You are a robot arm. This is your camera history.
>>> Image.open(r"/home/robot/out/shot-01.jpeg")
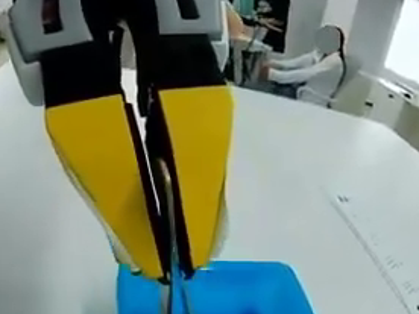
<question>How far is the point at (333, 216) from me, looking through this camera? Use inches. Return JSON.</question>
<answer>{"answer_in": 15.7}</answer>
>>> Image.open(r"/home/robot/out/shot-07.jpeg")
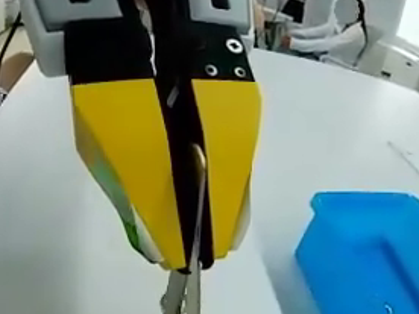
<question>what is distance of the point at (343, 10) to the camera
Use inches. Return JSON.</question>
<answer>{"answer_in": 80.6}</answer>
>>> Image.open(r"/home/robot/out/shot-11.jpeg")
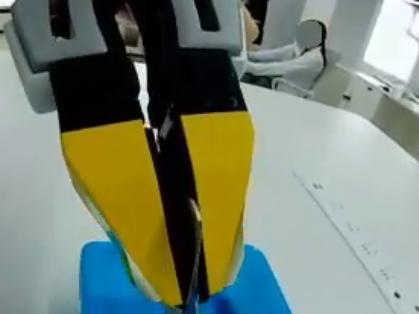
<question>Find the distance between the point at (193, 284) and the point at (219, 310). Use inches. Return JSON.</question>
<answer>{"answer_in": 6.5}</answer>
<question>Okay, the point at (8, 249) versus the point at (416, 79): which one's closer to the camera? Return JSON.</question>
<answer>{"answer": "point at (8, 249)"}</answer>
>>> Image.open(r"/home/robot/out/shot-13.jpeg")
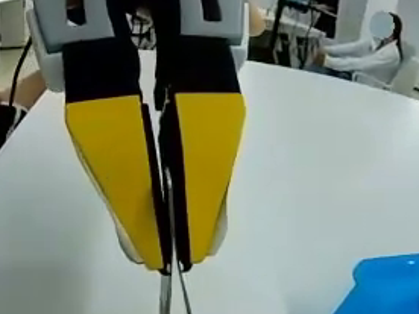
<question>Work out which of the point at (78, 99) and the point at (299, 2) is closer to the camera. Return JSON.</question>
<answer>{"answer": "point at (78, 99)"}</answer>
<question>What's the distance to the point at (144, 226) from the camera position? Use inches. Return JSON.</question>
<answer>{"answer_in": 3.1}</answer>
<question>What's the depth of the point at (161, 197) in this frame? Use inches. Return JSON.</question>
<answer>{"answer_in": 3.3}</answer>
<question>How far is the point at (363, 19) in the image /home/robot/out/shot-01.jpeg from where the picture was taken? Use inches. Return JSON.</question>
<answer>{"answer_in": 142.5}</answer>
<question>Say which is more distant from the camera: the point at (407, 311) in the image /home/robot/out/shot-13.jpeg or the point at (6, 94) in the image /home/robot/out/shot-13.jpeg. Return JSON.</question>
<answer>{"answer": "point at (6, 94) in the image /home/robot/out/shot-13.jpeg"}</answer>
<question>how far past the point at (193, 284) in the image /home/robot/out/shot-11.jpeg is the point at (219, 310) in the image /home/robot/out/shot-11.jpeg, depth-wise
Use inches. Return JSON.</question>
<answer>{"answer_in": 5.6}</answer>
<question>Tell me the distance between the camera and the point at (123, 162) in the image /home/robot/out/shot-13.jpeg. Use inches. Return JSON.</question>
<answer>{"answer_in": 3.1}</answer>
